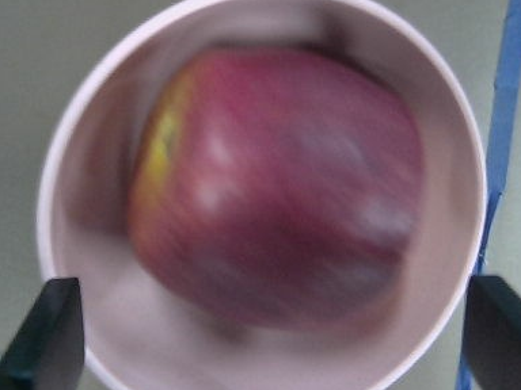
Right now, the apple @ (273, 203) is 2.7 centimetres from the gripper tips.
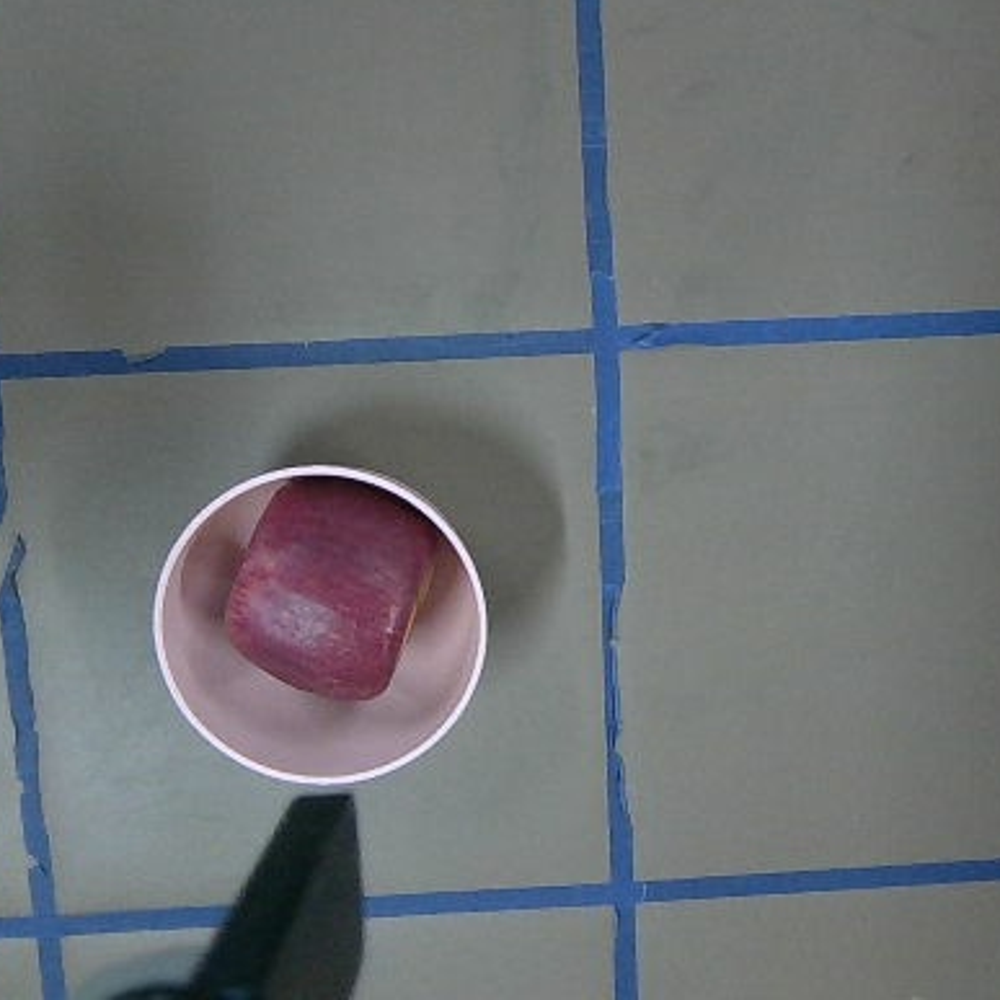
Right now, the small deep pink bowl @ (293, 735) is 33.4 centimetres from the gripper tips.
